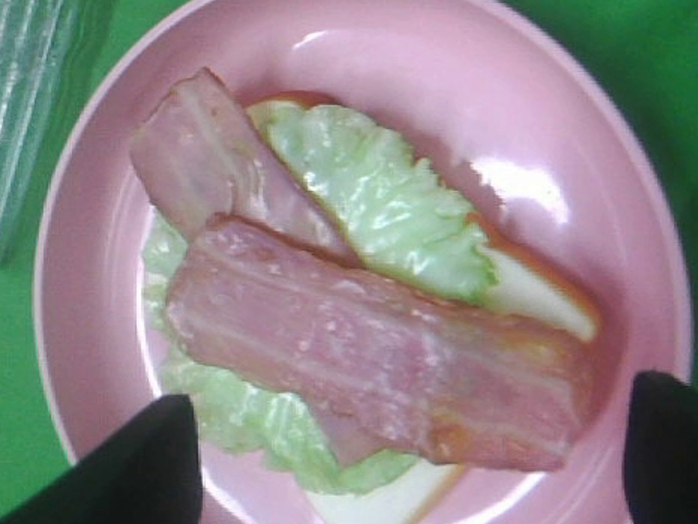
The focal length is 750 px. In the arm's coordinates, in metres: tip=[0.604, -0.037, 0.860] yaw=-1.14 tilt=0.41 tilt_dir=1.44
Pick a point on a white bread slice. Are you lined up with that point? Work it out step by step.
White bread slice: at (376, 517)
Going straight down, the gripper lands at: (507, 308)
Offset right in the picture ≈ -0.039 m
Offset up in the picture ≈ -0.069 m
Picture right, in the arm's axes = (cos(yaw), sin(yaw)) = (cos(-1.14), sin(-1.14)) = (0.418, -0.909)
Picture up, in the arm's axes = (-sin(yaw), cos(yaw)) = (0.909, 0.418)
Move = offset right × picture right + offset up × picture up = -0.039 × (0.418, -0.909) + (-0.069) × (0.909, 0.418) = (-0.079, 0.007) m
Target = tip + move = (0.604, -0.037) + (-0.079, 0.007) = (0.525, -0.030) m
Length of the move = √((-0.079)² + 0.007²) = 0.079 m
Lined up (within 0.02 m)? 0.079 ≥ 0.02, so no
